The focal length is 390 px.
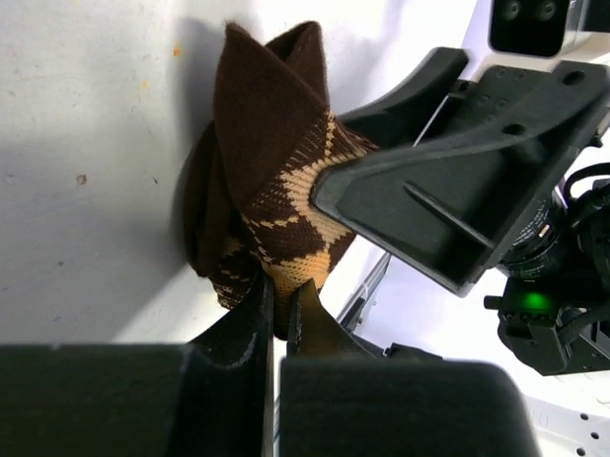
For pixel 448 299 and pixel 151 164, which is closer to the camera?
pixel 151 164

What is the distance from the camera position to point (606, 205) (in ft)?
0.648

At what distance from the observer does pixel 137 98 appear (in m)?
0.100

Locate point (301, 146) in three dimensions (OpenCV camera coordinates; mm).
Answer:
(-1, -24, 115)

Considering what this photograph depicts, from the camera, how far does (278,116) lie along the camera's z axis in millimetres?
110

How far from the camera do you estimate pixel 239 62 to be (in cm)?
10.6

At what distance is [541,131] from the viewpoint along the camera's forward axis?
0.440 feet

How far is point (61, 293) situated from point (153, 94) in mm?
59

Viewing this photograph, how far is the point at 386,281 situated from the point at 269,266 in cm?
71.1

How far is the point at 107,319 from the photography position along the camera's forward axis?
122 millimetres

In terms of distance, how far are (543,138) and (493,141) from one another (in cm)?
2.4

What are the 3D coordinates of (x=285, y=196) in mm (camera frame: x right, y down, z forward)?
(-6, -10, 120)

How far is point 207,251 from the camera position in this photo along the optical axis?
0.453ft

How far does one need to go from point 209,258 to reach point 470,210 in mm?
102

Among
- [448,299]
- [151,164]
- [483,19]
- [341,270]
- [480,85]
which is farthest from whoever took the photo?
[448,299]

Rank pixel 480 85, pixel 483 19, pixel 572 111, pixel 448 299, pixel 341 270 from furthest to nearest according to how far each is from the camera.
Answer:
pixel 448 299
pixel 483 19
pixel 341 270
pixel 480 85
pixel 572 111

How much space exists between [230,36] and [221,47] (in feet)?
0.067

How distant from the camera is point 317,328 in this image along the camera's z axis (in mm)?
89

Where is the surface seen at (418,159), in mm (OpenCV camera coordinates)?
(39, -24, 135)

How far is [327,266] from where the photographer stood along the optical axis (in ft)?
0.453

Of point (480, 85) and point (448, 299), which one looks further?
point (448, 299)

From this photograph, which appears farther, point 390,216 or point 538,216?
point 538,216

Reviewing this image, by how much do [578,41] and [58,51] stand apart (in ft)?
0.690
